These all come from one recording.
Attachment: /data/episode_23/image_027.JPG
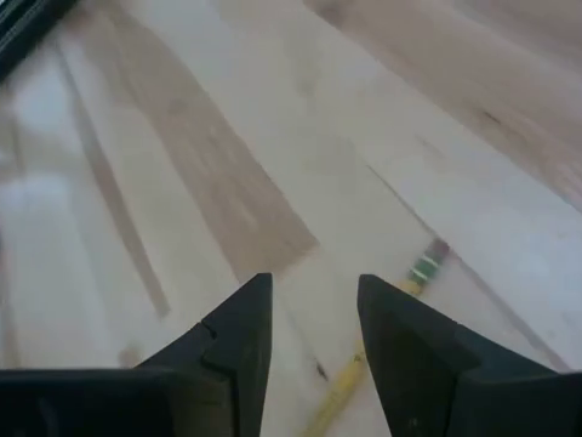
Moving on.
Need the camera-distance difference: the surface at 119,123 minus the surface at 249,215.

3.3 in

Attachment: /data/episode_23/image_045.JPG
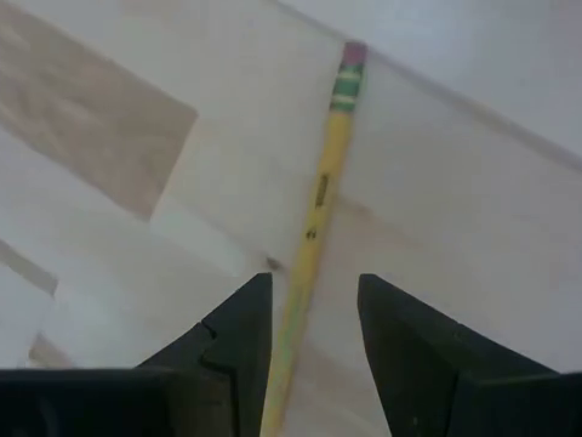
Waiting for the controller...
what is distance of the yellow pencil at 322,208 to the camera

5.2 in

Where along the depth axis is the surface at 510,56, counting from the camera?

4.5 in

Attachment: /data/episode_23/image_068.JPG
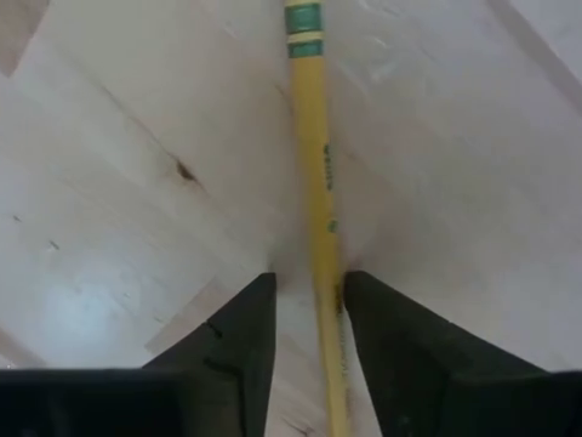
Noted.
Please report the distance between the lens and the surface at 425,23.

3.0 in

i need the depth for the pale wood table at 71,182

3.7 in

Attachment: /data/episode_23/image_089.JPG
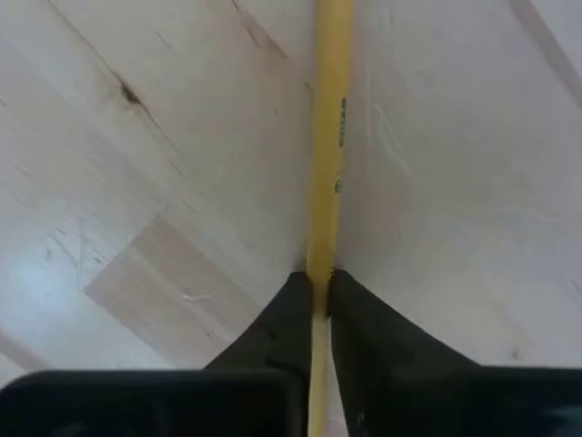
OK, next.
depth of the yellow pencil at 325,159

3.3 in

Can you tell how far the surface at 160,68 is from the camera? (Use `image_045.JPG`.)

5.5 in

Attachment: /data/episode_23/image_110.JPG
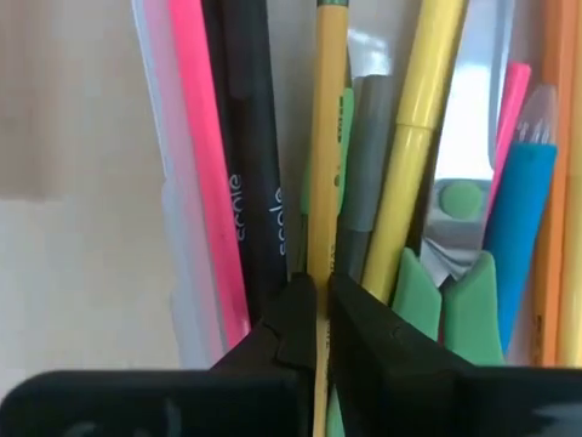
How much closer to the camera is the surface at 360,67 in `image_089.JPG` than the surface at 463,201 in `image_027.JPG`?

3.8 in

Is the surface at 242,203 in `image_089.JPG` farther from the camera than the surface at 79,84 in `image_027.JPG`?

nope

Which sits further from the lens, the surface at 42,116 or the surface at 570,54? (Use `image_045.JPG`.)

the surface at 42,116

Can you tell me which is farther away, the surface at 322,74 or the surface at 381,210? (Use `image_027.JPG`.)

the surface at 322,74

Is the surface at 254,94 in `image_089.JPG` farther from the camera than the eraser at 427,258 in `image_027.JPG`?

nope

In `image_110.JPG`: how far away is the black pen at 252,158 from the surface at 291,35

1.3 in

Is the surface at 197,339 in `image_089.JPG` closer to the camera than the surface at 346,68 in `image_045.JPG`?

yep

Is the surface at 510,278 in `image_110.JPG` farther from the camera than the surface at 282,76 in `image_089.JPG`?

yep

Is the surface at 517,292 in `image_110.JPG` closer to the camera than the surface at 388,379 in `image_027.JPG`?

nope

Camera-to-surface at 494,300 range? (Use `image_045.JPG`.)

5.0 in

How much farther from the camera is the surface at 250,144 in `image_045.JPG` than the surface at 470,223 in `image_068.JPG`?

1.8 in

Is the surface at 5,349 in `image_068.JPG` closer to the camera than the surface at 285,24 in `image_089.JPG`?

nope

